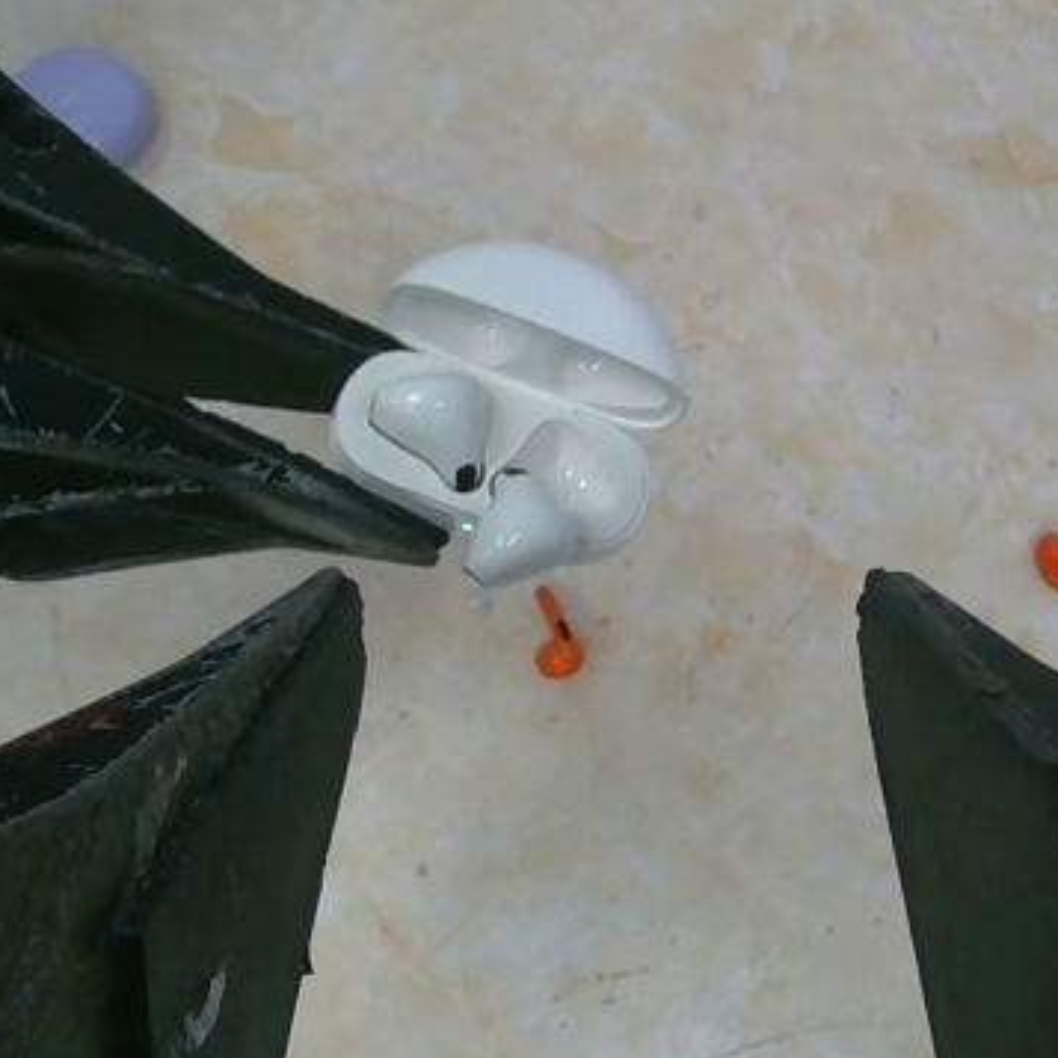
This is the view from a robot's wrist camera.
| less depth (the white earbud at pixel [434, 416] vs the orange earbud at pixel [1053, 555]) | the white earbud |
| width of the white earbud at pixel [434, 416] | 0.6 in |
